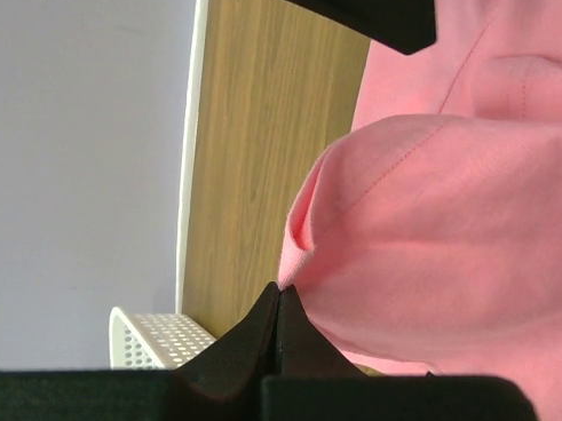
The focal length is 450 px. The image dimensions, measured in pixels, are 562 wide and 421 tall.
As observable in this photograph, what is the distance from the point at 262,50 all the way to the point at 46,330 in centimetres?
43.8

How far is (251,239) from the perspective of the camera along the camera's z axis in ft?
1.344

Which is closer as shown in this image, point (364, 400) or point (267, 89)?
point (364, 400)

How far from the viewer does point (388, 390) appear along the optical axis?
0.032 metres

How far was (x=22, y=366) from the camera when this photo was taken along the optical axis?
56.3 cm

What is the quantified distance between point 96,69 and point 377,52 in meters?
0.335

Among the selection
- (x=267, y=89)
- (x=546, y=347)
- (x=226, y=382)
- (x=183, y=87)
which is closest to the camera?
(x=226, y=382)

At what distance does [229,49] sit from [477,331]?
338 mm

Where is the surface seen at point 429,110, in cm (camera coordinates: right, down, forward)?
(7.4, -5.0, 22.3)

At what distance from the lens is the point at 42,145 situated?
479 mm

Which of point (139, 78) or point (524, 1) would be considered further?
point (139, 78)

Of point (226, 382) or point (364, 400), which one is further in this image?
point (226, 382)

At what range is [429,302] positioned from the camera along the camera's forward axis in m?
0.178

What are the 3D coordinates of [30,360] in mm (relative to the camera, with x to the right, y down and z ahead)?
(-318, 191, 565)

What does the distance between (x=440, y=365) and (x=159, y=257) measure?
1.495 feet

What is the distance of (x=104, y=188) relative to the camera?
52.7 cm

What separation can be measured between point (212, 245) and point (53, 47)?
0.808 feet

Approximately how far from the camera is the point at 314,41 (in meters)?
0.314

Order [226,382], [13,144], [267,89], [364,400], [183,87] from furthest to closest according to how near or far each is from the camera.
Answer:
[183,87]
[13,144]
[267,89]
[226,382]
[364,400]

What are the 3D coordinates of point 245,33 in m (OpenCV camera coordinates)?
(-0.030, -0.151, 0.394)

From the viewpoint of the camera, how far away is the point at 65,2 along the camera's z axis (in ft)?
1.442

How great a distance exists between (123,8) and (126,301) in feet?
1.159

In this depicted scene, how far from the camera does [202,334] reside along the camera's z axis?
479mm
